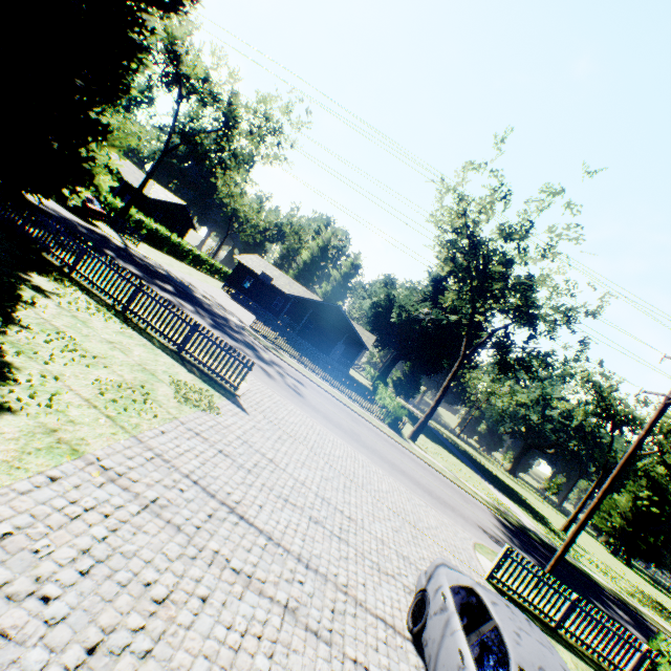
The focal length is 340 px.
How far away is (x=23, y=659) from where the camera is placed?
276cm

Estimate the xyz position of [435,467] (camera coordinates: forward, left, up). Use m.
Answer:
(23.45, -7.00, -9.20)

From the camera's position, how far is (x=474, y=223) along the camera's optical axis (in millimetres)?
25938

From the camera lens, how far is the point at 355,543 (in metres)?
7.71

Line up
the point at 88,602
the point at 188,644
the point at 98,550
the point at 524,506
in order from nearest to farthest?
1. the point at 88,602
2. the point at 188,644
3. the point at 98,550
4. the point at 524,506

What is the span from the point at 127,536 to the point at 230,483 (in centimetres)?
251

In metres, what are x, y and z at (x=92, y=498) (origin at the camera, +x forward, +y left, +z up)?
(4.50, 3.25, -2.18)

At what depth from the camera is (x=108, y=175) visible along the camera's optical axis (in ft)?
46.2

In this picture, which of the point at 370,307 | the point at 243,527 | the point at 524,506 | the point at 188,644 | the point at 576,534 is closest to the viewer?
the point at 188,644

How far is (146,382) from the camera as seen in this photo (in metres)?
8.35

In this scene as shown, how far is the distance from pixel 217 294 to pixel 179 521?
110 feet

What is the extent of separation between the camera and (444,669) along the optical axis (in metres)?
4.81

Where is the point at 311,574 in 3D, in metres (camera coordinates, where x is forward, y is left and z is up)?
(5.86, 0.41, -4.17)

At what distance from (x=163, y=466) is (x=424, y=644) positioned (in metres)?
5.36

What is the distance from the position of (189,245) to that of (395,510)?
44.2m

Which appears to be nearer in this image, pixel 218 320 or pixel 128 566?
pixel 128 566

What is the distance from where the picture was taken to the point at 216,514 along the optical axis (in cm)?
571

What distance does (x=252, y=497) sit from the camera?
267 inches

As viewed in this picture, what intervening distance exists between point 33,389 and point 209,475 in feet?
10.9

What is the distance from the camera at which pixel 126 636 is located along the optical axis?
3.34 meters

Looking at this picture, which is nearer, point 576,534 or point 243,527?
point 243,527

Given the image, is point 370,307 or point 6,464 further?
point 370,307

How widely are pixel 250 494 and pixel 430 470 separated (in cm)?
1779
